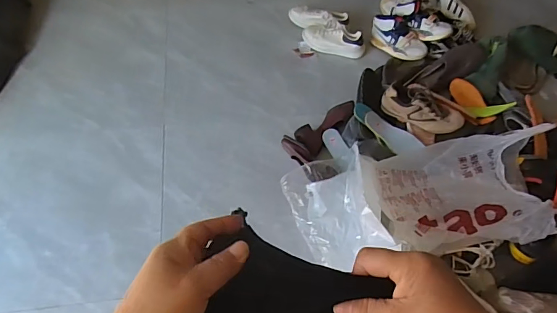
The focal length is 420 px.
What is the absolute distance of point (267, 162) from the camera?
138.1 centimetres

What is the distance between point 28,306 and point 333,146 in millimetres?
1023

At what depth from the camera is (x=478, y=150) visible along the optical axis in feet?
3.92

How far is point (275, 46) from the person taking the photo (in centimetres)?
162.7

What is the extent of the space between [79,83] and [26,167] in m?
0.36

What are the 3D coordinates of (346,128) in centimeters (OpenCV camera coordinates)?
(23.0, -9.4, 140.4)

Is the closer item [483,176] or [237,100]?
[483,176]

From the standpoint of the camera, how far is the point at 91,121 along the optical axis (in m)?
1.48

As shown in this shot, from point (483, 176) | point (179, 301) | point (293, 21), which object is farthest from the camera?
point (293, 21)

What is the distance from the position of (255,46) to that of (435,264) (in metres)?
1.45

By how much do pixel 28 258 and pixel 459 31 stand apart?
5.381ft

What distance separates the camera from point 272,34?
5.416 ft

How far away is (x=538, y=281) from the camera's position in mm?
1165

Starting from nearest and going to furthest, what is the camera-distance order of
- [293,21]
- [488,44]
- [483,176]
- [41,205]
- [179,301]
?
[179,301] < [483,176] < [41,205] < [488,44] < [293,21]

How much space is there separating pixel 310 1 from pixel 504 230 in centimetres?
115.9

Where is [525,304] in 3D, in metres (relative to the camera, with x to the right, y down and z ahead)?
(0.655, 0.392, 1.065)

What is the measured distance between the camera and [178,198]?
135.3cm

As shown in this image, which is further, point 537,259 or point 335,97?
point 335,97

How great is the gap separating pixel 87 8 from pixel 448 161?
1.44 meters

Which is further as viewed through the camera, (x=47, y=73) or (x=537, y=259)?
(x=47, y=73)

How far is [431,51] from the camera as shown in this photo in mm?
1533

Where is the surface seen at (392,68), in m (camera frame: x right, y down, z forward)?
(0.420, -0.321, 1.541)

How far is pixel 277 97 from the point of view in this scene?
4.958 feet
